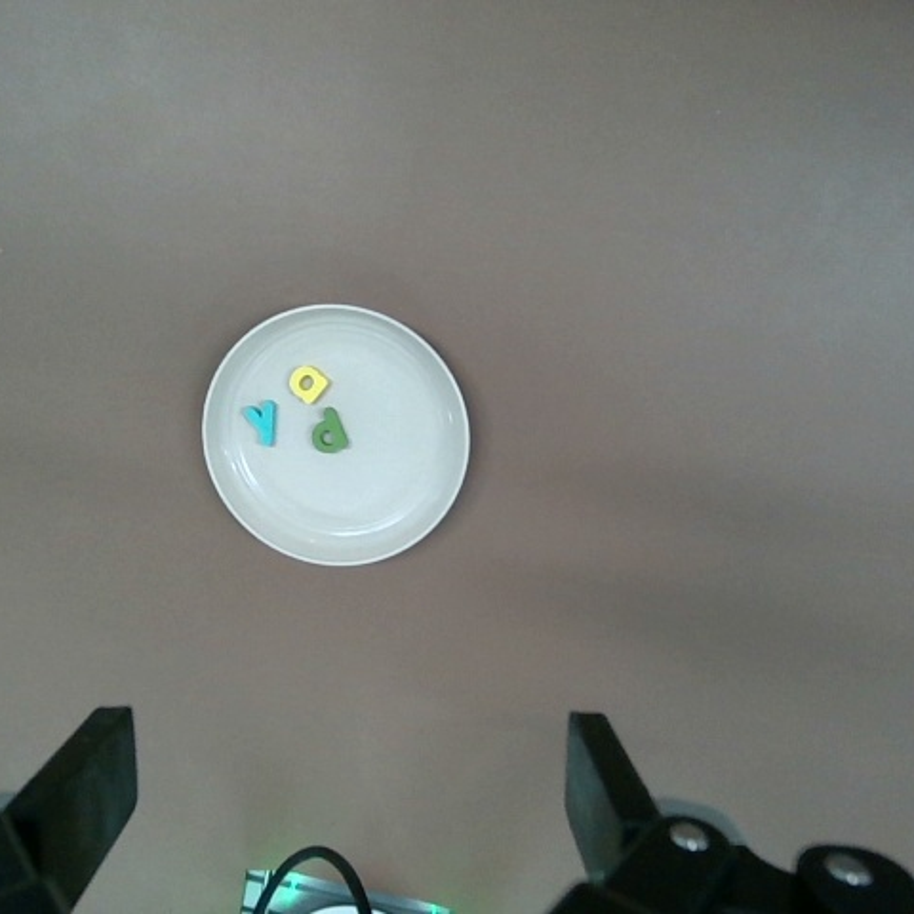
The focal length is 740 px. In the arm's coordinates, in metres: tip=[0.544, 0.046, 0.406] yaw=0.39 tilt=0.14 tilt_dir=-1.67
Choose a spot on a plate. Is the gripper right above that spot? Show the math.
Plate: at (357, 476)
Going straight down, the gripper lands at: (422, 412)
Error right in the image ≈ -0.050 m
Error up in the image ≈ -0.051 m
Image right, in the arm's axes = (cos(yaw), sin(yaw)) = (cos(0.39), sin(0.39)) = (0.925, 0.380)
Image up, in the arm's axes = (-sin(yaw), cos(yaw)) = (-0.380, 0.925)
Move = error right × image right + error up × image up = -0.050 × (0.925, 0.380) + (-0.051) × (-0.380, 0.925) = (-0.027, -0.066) m
Goal = tip + move = (0.544, 0.046) + (-0.027, -0.066) = (0.517, -0.020) m
Distance to move = √((-0.027)² + (-0.066)²) = 0.071 m
Lined up (within 0.02 m)? 0.071 ≥ 0.02, so no
